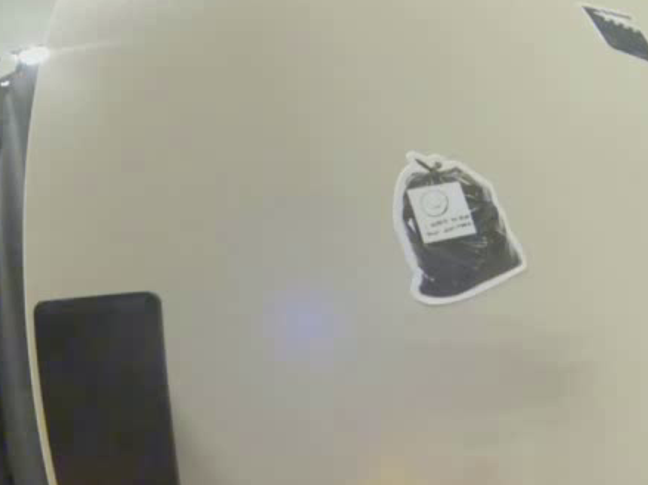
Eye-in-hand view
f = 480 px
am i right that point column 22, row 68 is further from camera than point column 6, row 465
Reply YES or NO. YES
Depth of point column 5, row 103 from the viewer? 871 mm
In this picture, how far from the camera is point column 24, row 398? 669 mm
